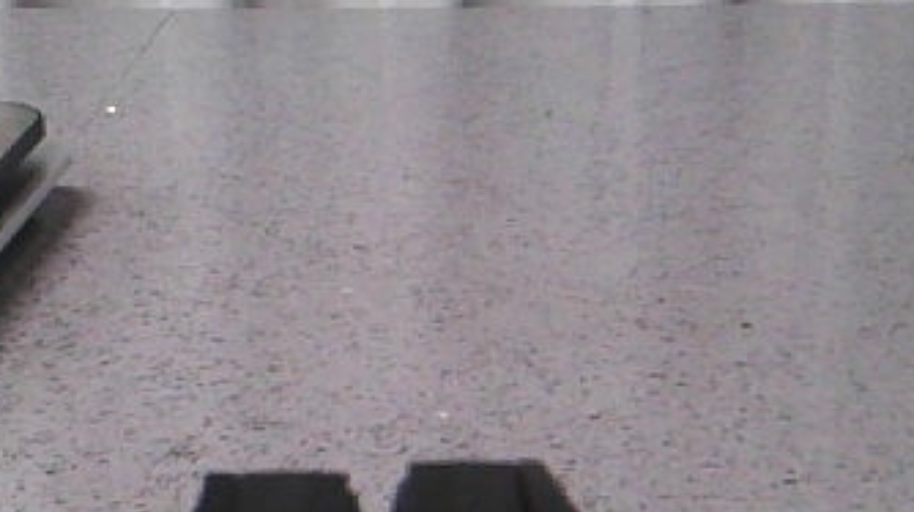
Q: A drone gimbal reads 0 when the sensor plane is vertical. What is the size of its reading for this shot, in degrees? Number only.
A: 23
